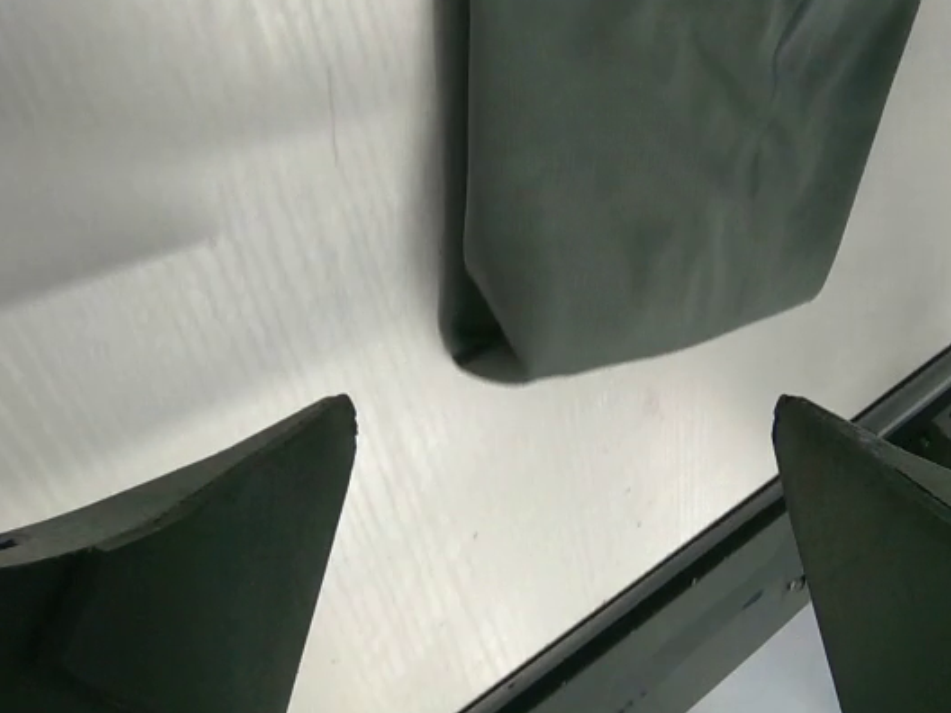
fingertips → the grey cloth at 683,53: 13.8 cm
